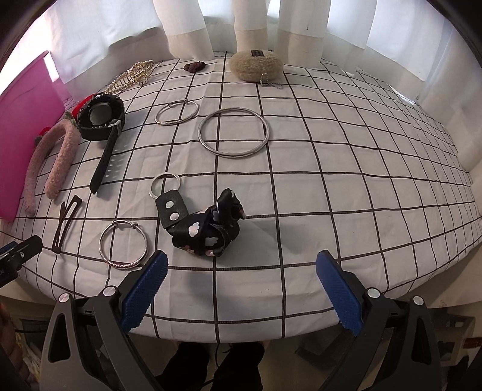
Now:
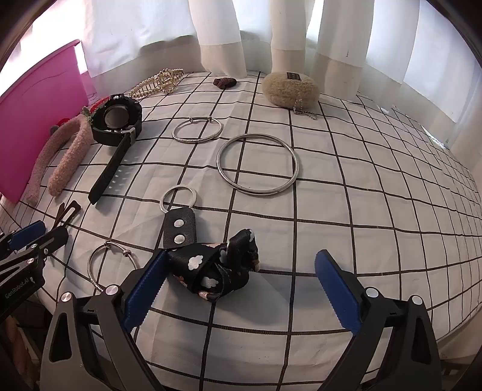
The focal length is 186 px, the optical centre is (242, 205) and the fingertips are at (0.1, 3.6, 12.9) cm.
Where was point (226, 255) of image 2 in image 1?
[218, 213]
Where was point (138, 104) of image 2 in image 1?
[119, 98]
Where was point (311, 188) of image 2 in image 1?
[281, 146]
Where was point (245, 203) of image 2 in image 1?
[227, 165]
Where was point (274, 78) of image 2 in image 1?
[240, 57]
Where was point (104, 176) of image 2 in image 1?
[100, 167]
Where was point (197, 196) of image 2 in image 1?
[186, 167]
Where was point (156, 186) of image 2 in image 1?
[149, 165]
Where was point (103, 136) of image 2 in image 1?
[92, 133]
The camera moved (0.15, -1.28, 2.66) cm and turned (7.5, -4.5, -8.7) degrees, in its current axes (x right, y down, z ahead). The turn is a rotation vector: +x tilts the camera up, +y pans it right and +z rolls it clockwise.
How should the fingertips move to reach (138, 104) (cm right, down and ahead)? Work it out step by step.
Same point in image 1: (119, 98)
Lens distortion: too large to triangulate
Estimated depth ≈ 17.0 cm
Right of the camera ≈ -12.2 cm
Down from the camera ≈ -11.9 cm
From the fingertips = (right, down, depth) - fingertips = (-12.2, -11.9, 17.0) - (0.1, 3.6, 12.9) = (-12.3, -15.5, 4.1) cm
Would the fingertips close on that exact spot? no
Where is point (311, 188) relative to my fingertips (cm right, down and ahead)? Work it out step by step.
Same point in image 1: (281, 146)
Lens distortion: too large to triangulate
Estimated depth ≈ 14.3 cm
Right of the camera ≈ 5.6 cm
Down from the camera ≈ -1.4 cm
From the fingertips = (right, down, depth) - fingertips = (5.6, -1.4, 14.3) - (0.1, 3.6, 12.9) = (5.5, -5.0, 1.4) cm
Would the fingertips close on that exact spot? no
